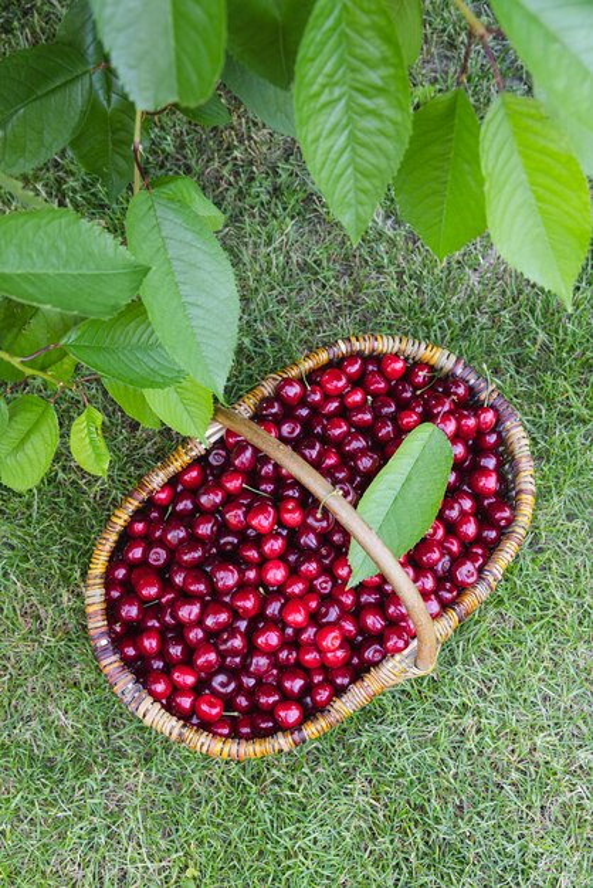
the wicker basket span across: 273mm
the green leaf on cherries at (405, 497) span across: 48mm
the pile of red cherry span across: 236mm
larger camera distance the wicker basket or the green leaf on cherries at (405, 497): the wicker basket
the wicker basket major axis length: 416mm
